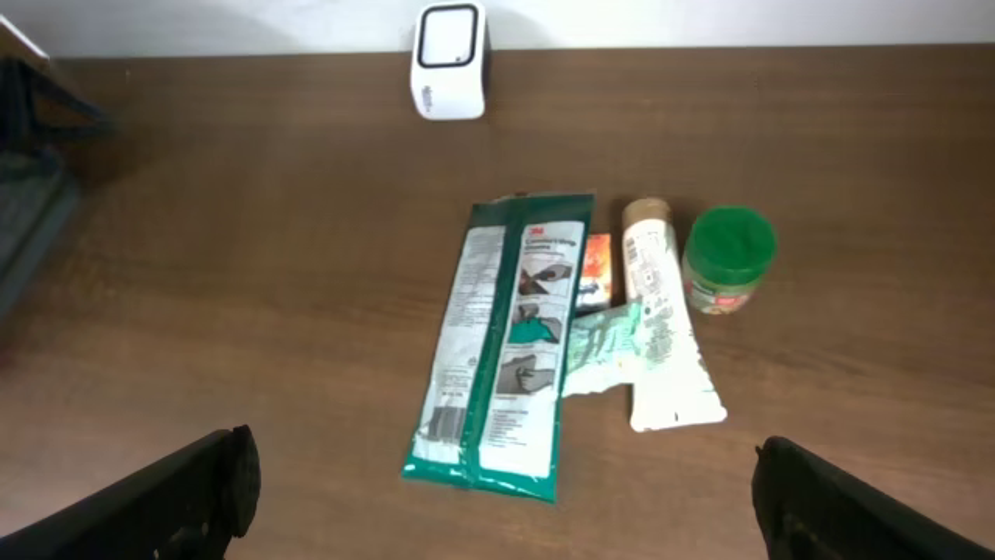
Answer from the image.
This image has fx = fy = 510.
Q: Figure out the distance from the fingertips to the barcode at (x=448, y=422). Answer in inches. Number only.
A: 14.0
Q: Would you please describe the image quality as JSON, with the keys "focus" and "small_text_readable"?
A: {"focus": "slightly soft", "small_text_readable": false}
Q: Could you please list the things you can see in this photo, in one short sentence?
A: A green and white 3M packet, a white tube with a brown cap, a small jar with a green lid, a crumpled green and white wrapper, a small orange box, a white device with a square face, a dark object at the left edge and two black gripper fingers are on or above a brown wooden surface.
Q: I need to line up with the package at (x=506, y=350). How far sideways? Answer in inches.
A: right by 0.4
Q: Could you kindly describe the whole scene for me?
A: Several small packaged items are grouped near the middle of a brown wooden surface, with a large green and white packet lying beside a tube, a wrapper, a small box and a jar. A white device stands apart near the far edge, and part of a dark object shows at the left. Two black gripper fingers reach in from the lower corners.
